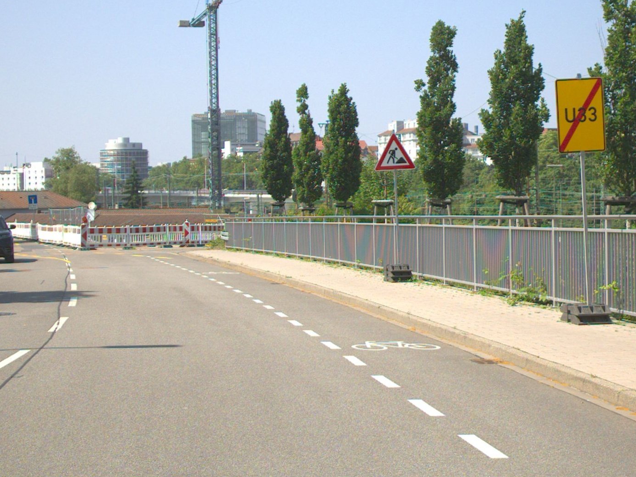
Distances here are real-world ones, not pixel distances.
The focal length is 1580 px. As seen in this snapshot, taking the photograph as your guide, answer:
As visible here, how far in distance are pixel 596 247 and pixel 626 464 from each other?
11681mm

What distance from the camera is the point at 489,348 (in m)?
17.5

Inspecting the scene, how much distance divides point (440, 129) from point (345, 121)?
14.4 metres

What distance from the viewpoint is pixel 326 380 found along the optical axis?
47.1 feet

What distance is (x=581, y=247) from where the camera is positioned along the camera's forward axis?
21.7m

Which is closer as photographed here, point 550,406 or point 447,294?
point 550,406

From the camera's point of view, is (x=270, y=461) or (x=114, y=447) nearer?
(x=270, y=461)

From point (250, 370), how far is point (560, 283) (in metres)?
8.56

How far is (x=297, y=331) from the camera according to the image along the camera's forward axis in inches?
806

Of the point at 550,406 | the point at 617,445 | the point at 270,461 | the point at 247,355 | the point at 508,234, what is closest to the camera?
the point at 270,461

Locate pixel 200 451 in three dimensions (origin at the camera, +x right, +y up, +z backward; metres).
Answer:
(-0.76, -1.35, -10.14)

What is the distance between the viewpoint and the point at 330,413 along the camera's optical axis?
1194cm

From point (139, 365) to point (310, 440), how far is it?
5.49m

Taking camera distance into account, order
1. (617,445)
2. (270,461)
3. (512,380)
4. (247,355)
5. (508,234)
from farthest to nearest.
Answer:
(508,234) > (247,355) > (512,380) > (617,445) > (270,461)

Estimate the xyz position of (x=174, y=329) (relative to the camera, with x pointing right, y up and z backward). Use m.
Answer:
(-1.87, -1.18, -20.51)

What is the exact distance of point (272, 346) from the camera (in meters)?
18.1

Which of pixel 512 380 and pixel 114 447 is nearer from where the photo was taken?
pixel 114 447

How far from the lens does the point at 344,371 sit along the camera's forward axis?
15039 millimetres

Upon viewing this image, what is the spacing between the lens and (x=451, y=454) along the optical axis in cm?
1001

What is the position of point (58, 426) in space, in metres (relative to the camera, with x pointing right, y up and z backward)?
(-1.86, -1.34, -11.35)

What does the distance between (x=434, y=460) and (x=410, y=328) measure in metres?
11.1

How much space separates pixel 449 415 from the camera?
1185cm

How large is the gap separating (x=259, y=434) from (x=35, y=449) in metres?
1.59
